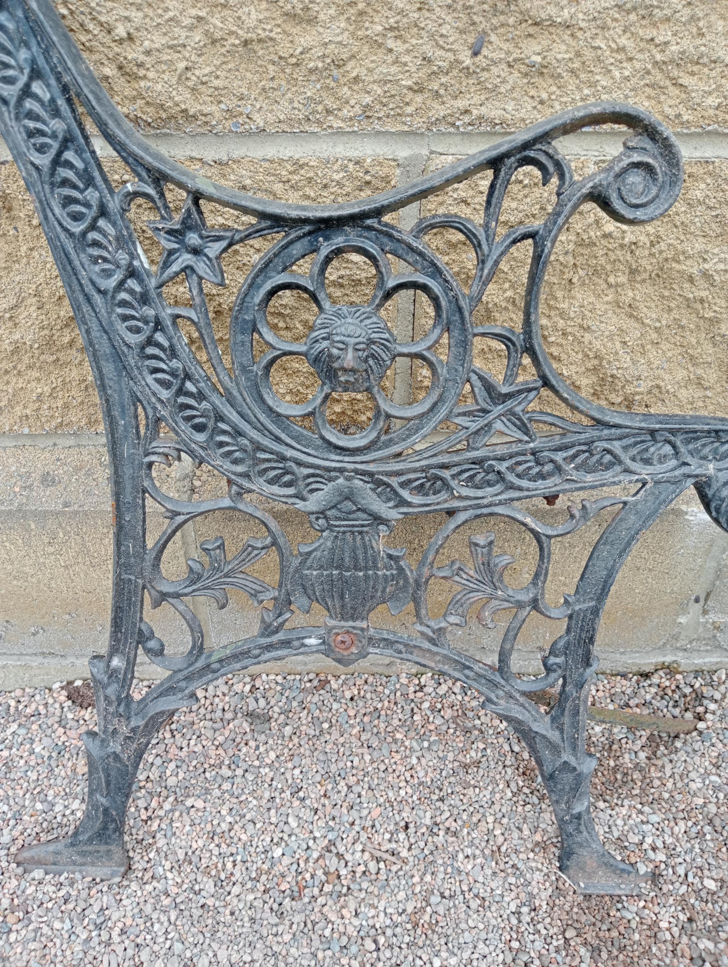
How wide should I open the fingers to get around the cast acanthus leaf scroll at (221, 574)? A rough figure will do. Tell me briefly.
Roughly 2 in.

Give the true size of the fluted urn motif at (349, 565) along its longest axis. A rough figure will do. Tell me briefly.
Probably 6 in.

what's the real distance the fluted urn motif at (349, 565) to the bench leg at (112, 669)
A rough figure will do. Tell me briefly.
It comes to 9 in.

What would you say the width of the fluted urn motif at (349, 565) is? A rough figure will do. Tell me briefly.
4 in or so.

